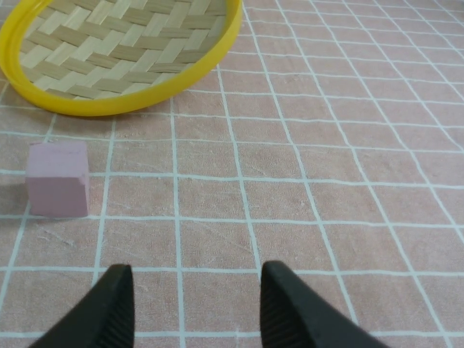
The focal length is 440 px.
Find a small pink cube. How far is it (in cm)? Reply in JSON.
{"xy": [58, 169], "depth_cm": 26.3}
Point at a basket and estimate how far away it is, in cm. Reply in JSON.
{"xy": [99, 57], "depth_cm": 40.8}
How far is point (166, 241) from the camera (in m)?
0.274
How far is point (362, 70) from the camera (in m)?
0.453
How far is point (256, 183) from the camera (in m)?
0.317
